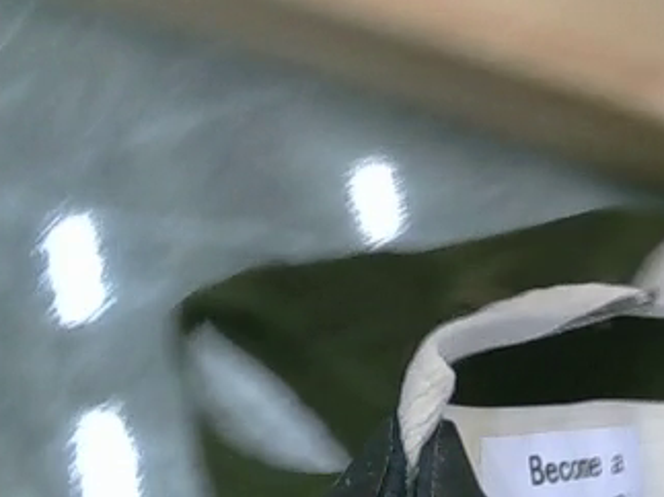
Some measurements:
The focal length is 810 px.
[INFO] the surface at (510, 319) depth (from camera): 18.4 centimeters.
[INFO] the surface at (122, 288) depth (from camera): 29.4 centimeters.
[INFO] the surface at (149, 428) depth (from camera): 27.8 centimeters.
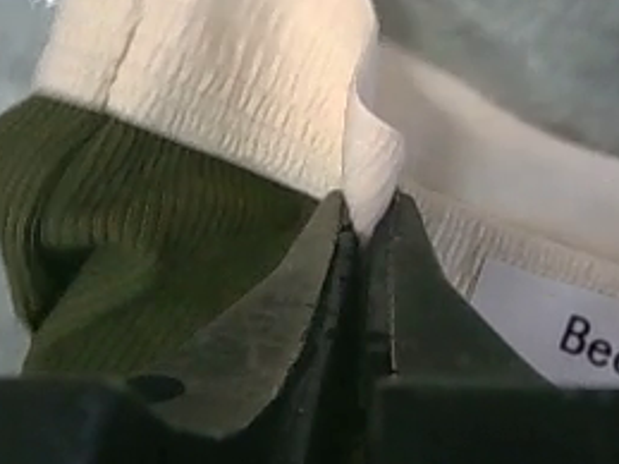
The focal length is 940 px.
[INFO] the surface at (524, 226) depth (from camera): 15.0 centimeters.
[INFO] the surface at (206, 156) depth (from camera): 15.8 centimeters.
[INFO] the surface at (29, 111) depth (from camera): 16.4 centimeters.
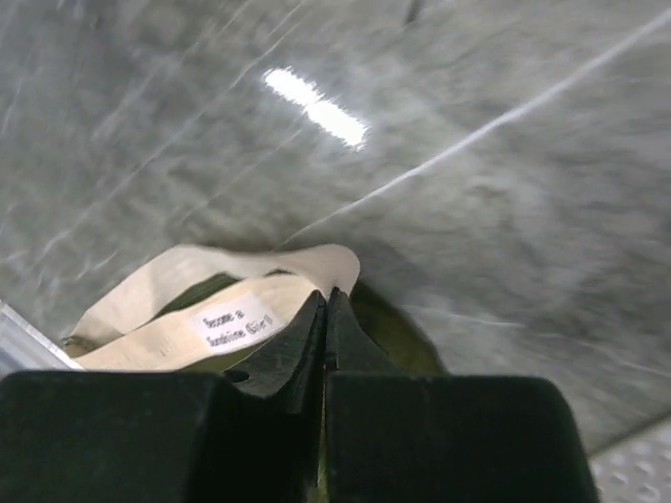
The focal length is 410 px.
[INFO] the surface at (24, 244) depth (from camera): 29.5 centimeters.
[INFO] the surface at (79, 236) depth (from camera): 26.8 centimeters.
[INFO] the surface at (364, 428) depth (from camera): 3.1 centimeters.
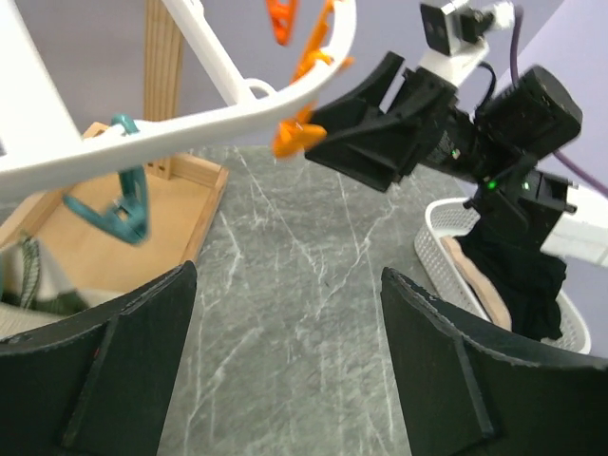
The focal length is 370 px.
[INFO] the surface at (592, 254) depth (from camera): 35.1 centimeters.
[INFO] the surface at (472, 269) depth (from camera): 74.2 centimeters.
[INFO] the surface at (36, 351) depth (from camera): 6.2 centimeters.
